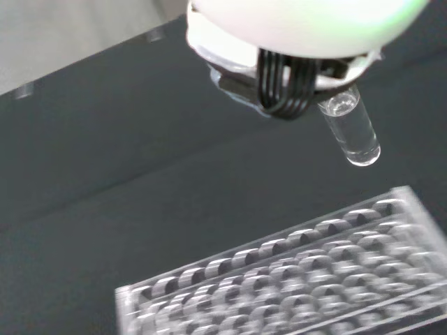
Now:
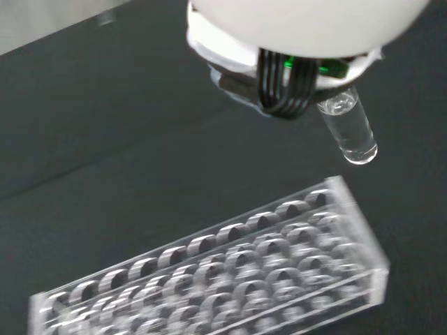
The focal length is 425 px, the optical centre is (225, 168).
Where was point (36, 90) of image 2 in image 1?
[101, 100]
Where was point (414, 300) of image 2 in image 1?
out of view
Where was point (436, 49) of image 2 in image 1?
out of view
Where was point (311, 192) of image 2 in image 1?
[377, 202]
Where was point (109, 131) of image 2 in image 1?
[170, 140]
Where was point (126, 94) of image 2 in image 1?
[185, 105]
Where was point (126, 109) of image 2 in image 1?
[186, 119]
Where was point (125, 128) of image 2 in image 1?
[185, 137]
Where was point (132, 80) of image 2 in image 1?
[191, 91]
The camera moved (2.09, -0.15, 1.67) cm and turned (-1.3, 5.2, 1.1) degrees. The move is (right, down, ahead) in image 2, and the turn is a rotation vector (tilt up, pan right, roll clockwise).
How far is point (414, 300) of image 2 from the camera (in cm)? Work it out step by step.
Same point in image 1: out of view, so can't triangulate
Depth by eye ≈ 33.5 cm
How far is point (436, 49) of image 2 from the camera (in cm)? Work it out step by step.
Same point in image 1: out of view, so can't triangulate
Depth by eye ≈ 49.1 cm
